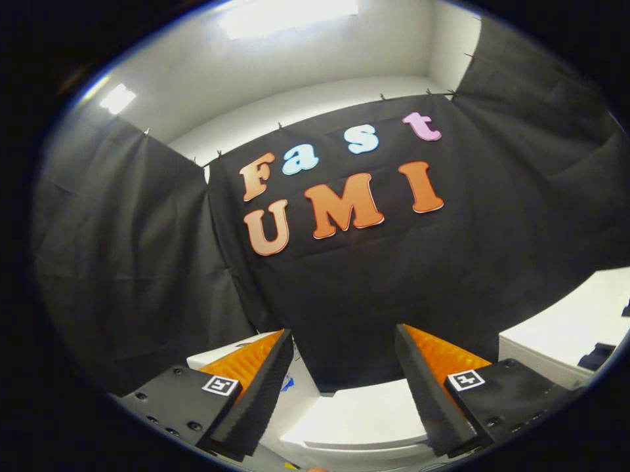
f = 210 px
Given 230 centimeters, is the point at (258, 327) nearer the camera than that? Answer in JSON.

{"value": true}

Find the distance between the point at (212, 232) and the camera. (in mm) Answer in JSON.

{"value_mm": 1581}

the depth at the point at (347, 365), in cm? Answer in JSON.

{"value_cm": 113.3}

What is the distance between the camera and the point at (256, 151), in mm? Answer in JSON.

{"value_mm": 1648}

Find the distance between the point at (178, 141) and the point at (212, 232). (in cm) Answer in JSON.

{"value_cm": 217.2}

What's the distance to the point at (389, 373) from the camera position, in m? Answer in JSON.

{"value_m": 1.025}

